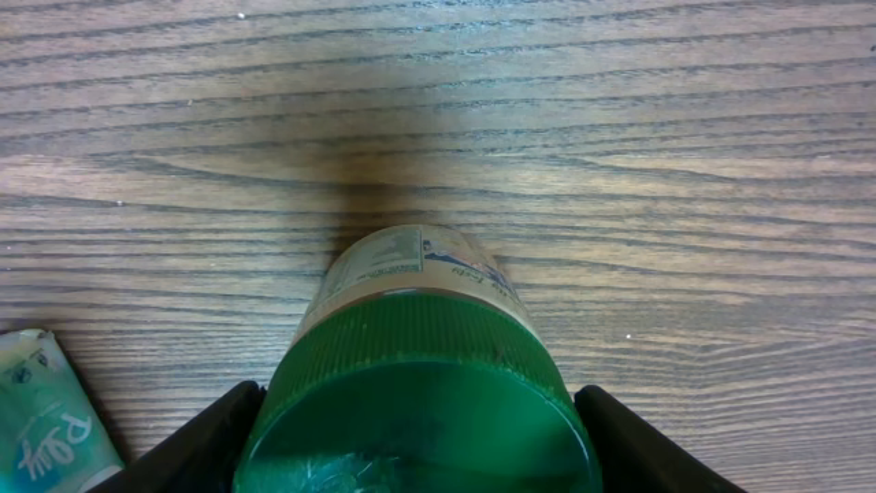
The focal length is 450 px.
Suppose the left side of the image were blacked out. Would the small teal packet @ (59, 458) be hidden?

Yes

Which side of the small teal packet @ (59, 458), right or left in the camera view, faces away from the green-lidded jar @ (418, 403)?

Left

